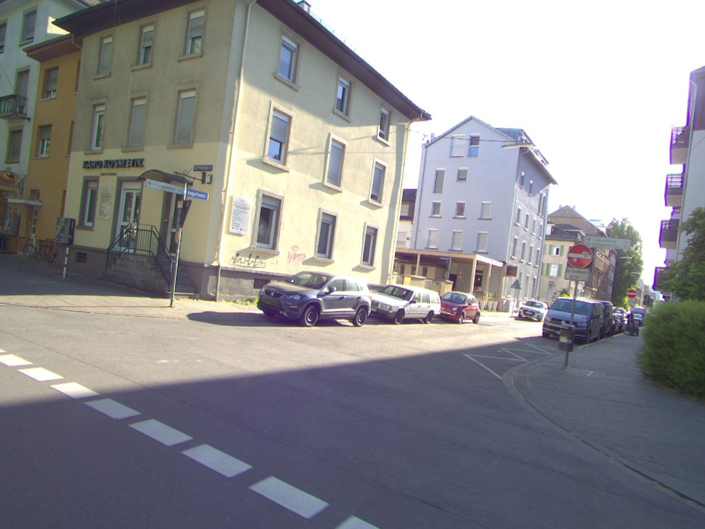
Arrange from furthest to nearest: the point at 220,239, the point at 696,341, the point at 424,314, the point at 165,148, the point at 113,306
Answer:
the point at 424,314, the point at 165,148, the point at 220,239, the point at 113,306, the point at 696,341

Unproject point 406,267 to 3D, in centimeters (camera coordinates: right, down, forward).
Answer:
(491, 31, 3932)

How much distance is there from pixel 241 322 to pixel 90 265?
915 centimetres

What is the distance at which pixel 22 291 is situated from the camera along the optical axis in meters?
10.8

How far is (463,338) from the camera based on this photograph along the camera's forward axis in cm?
1541

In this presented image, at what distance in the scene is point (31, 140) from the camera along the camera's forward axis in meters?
22.1

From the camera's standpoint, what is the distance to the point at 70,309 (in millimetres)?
9823

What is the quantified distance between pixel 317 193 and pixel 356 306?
5512 mm

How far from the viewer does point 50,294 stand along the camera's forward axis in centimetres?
1090

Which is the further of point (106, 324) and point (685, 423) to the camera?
point (106, 324)

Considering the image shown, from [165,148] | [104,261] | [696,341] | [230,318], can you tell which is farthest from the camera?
[104,261]

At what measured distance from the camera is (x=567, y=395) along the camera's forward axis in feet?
25.6

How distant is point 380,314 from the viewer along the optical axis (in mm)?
16973

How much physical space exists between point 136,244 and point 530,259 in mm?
38807

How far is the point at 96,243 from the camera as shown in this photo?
1696 cm

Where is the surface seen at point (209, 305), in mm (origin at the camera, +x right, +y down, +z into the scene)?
(-4369, 1218, 13224)

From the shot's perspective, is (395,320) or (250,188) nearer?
(250,188)

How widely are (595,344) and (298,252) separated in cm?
1317

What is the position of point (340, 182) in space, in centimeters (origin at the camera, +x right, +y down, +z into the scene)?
(-52, -342, 1886)

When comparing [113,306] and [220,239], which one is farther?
[220,239]

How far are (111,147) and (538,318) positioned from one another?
30424 millimetres

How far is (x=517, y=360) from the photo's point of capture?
1171cm

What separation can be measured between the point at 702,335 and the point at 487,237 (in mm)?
31660
